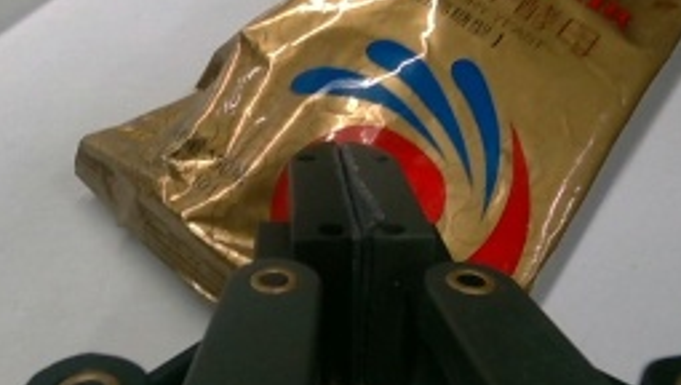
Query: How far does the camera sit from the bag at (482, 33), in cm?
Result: 12.7 cm
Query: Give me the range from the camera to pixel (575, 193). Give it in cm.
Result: 11.9 cm
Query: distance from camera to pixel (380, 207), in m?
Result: 0.081 m
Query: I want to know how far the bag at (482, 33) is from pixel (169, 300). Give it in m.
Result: 0.088 m
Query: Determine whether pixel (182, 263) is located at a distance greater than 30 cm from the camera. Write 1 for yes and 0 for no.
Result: 0
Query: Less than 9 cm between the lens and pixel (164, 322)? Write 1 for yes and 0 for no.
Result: 0
